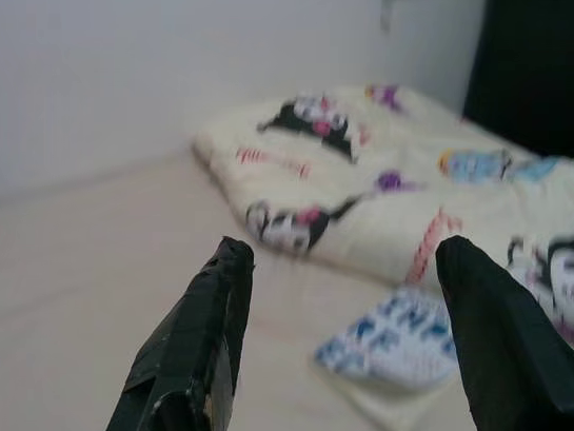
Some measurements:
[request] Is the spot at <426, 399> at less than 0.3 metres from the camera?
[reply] no
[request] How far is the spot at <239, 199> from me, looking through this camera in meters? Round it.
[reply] 0.79
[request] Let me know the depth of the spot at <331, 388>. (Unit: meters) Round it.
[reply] 0.53
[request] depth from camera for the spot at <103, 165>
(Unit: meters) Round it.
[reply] 0.93
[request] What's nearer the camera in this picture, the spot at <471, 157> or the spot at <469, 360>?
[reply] spot at <469, 360>
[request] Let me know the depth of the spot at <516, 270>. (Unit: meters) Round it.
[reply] 0.57
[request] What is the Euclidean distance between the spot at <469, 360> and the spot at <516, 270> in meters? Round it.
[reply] 0.56
